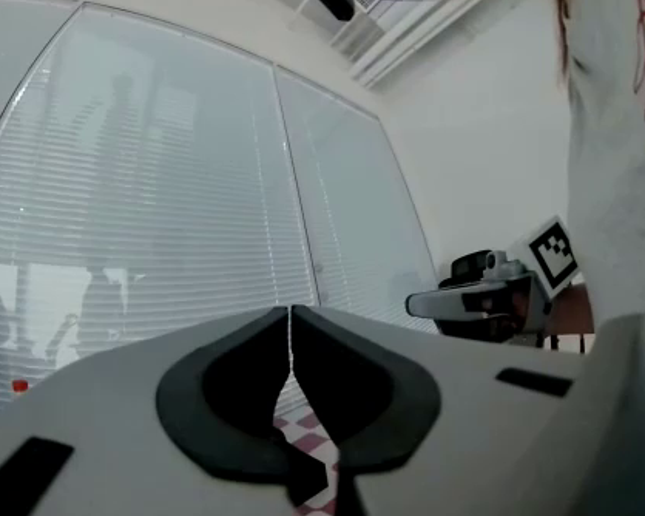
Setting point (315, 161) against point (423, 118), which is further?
point (423, 118)

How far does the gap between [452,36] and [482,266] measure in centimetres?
196.3

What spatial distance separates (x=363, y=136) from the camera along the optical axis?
1.472m

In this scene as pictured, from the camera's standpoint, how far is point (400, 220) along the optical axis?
148.5 cm

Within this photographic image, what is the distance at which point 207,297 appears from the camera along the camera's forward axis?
2.083ft

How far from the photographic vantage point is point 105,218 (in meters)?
0.460

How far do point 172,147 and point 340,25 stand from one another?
236.7cm

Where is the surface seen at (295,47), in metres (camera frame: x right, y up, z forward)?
(-0.155, 1.508, 1.234)

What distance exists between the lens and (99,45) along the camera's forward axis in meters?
0.397

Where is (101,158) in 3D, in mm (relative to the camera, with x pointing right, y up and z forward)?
(-638, 253, 449)

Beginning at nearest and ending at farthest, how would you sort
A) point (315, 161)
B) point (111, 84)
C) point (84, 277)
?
point (84, 277), point (111, 84), point (315, 161)

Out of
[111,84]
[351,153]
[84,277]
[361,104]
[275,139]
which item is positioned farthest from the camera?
[361,104]

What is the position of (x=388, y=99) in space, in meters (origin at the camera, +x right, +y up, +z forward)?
(0.685, 1.483, 1.889)

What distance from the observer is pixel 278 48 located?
1102 millimetres

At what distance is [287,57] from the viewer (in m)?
1.140

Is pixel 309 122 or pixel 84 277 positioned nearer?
pixel 84 277

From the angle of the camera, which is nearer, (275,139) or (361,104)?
(275,139)

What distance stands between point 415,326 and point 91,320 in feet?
4.654

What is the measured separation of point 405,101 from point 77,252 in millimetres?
2421

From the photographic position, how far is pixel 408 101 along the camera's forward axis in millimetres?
1761

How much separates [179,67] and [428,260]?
184.1 cm

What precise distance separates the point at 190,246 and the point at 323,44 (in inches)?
84.28

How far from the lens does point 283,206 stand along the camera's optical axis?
89.0 centimetres
